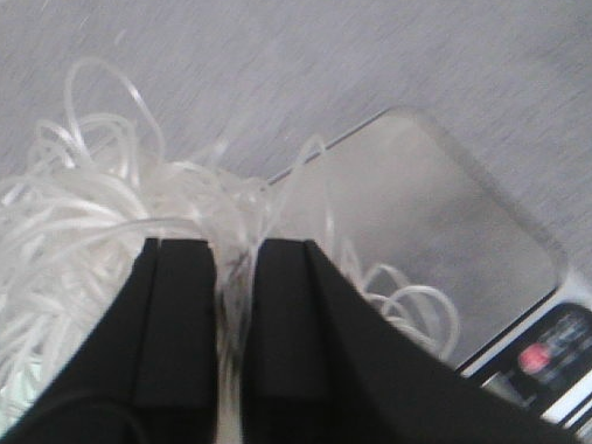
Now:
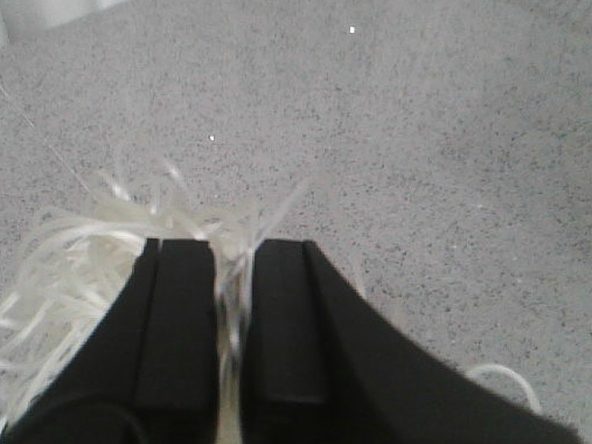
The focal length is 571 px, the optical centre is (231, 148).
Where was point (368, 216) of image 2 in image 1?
[504, 87]
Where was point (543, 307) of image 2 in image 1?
out of view
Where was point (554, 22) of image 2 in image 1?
out of view
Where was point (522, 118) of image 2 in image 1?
out of view
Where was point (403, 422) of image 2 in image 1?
on the gripper
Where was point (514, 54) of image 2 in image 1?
out of view
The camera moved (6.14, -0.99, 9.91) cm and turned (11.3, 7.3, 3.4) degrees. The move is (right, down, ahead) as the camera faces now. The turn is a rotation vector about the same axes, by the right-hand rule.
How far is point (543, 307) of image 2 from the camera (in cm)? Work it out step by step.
Same point in image 1: out of view, so can't triangulate
Depth by eye ≈ 31.1 cm
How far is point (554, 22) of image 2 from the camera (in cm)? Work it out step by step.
Same point in image 1: out of view, so can't triangulate
Depth by eye ≈ 51.7 cm
